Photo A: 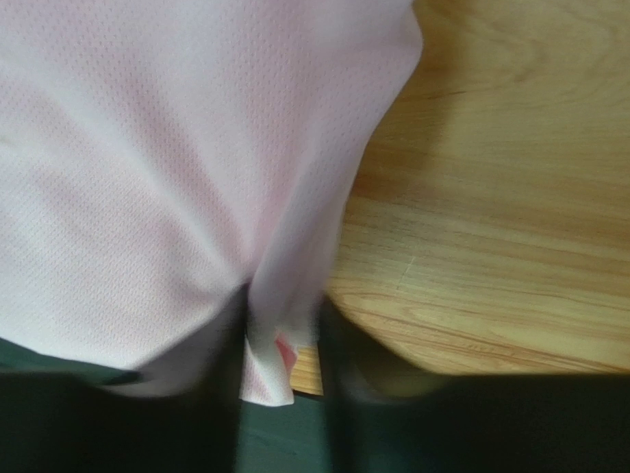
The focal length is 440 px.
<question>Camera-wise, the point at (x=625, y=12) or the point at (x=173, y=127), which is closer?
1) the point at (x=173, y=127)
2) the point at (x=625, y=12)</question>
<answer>2</answer>
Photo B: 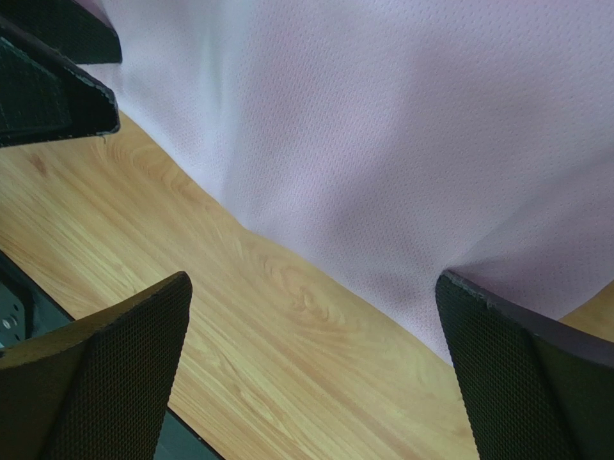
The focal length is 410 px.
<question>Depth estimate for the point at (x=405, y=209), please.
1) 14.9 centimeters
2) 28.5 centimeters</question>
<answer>1</answer>
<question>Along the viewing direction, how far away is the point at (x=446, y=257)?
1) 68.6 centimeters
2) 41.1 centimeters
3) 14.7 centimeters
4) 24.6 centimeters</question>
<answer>3</answer>
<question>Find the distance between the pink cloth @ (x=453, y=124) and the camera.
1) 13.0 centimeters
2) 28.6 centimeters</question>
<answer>1</answer>
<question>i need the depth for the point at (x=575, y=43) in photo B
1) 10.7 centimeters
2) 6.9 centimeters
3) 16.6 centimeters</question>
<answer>1</answer>
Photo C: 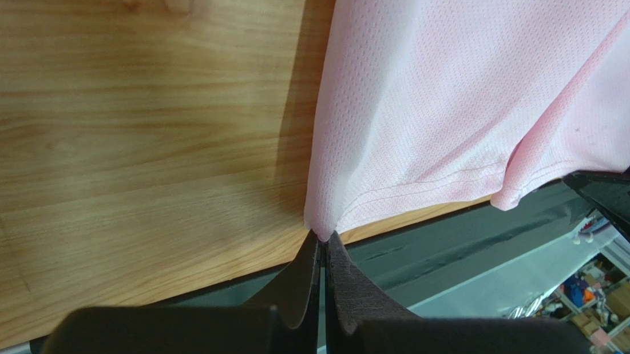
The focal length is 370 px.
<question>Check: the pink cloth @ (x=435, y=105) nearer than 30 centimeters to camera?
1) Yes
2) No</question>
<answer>1</answer>
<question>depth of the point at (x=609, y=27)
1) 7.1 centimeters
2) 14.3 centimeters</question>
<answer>2</answer>
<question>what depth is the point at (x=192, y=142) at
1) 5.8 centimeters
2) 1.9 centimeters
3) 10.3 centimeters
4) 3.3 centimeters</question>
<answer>3</answer>
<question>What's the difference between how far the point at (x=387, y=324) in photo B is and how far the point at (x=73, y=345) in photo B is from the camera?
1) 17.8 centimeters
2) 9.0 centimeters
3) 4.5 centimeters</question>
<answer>2</answer>
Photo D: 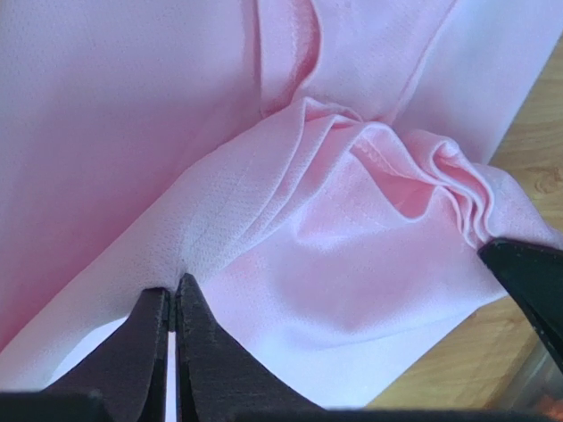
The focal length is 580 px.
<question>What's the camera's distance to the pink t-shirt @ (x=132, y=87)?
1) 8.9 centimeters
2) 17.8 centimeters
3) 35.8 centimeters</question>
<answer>2</answer>
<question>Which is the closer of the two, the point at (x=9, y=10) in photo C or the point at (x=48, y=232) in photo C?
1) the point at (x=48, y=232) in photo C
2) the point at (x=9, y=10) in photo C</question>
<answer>2</answer>
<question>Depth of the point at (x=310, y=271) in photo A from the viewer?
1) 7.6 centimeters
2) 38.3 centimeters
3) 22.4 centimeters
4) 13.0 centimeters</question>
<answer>4</answer>
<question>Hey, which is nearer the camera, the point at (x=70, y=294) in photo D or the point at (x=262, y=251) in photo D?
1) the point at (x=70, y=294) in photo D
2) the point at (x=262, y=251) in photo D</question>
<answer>1</answer>
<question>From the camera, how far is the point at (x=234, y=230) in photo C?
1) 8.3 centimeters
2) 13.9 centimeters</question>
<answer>2</answer>
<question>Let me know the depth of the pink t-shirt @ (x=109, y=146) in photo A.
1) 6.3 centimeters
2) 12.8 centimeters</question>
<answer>2</answer>
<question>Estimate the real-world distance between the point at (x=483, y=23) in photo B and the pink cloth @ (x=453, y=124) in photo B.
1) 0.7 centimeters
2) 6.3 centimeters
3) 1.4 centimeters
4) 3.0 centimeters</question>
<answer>4</answer>
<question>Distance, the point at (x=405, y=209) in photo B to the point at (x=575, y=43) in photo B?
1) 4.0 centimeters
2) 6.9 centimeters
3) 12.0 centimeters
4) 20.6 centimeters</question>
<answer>2</answer>
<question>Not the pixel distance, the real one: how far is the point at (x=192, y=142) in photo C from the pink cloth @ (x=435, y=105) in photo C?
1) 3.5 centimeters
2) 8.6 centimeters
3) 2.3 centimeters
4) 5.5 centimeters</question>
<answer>2</answer>
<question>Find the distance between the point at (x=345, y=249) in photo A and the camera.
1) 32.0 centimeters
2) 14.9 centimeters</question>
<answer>2</answer>
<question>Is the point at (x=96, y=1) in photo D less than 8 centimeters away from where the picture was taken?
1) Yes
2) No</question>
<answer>2</answer>
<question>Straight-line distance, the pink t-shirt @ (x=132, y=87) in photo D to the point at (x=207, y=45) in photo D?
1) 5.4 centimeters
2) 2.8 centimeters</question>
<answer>2</answer>
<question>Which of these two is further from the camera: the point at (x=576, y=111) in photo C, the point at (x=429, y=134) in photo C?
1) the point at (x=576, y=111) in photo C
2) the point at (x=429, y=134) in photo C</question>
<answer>1</answer>
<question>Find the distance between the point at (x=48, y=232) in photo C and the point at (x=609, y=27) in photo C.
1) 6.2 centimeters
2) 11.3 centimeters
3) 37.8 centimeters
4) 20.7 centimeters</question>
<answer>4</answer>
